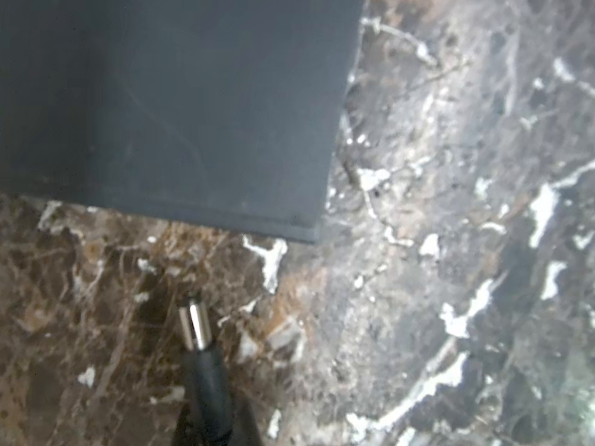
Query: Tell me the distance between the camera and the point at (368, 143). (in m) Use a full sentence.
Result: The estimated depth of the point at (368, 143) from the camera is 0.093 metres.
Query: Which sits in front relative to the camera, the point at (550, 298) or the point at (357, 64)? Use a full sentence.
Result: Measured from the camera, the closer of the point at (550, 298) and the point at (357, 64) is the point at (357, 64).
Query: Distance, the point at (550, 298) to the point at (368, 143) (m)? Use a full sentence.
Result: In the real scene, the point at (550, 298) and the point at (368, 143) are separated by 0.056 metres, point to point.
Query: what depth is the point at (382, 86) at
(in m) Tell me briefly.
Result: The point at (382, 86) is at a depth of 0.091 metres.
